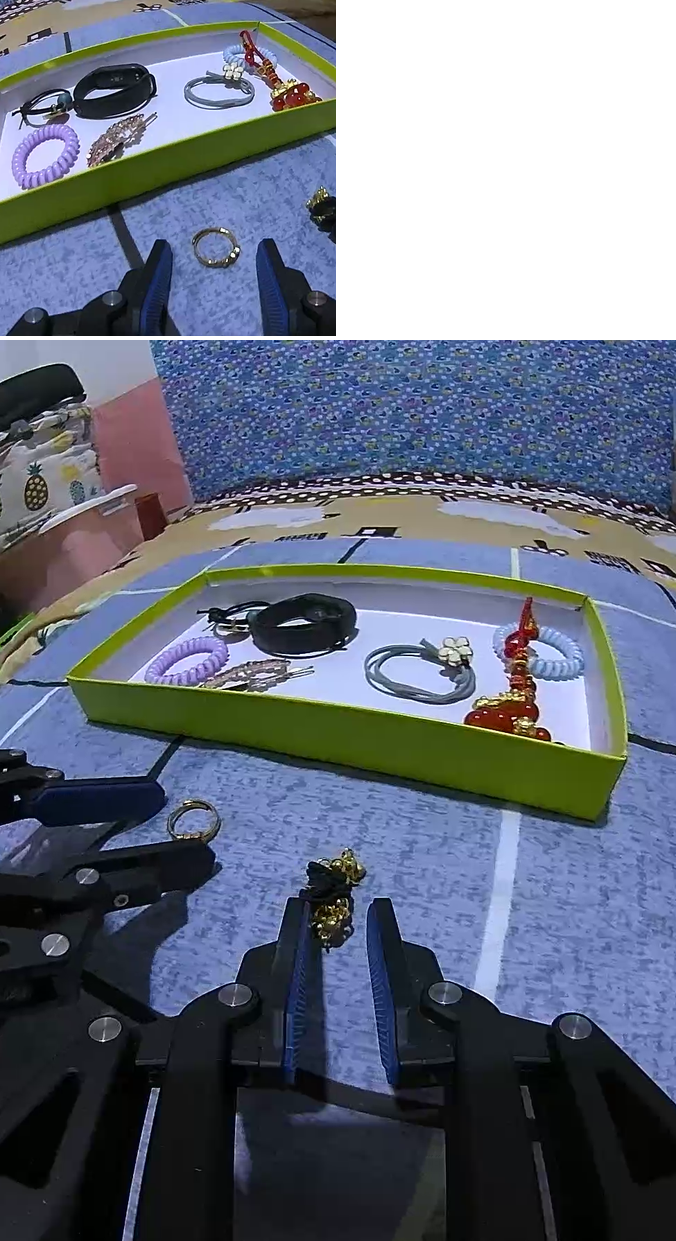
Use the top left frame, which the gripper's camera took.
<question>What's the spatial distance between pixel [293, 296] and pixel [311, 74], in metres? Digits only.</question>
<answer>0.208</answer>
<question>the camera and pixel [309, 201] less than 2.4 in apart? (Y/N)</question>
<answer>N</answer>
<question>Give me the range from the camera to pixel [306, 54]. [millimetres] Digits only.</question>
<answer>209</answer>
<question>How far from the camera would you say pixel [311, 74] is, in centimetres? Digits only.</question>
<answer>21.1</answer>
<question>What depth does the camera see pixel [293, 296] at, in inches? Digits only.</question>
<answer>2.8</answer>
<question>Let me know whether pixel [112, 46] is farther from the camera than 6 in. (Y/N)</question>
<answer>Y</answer>
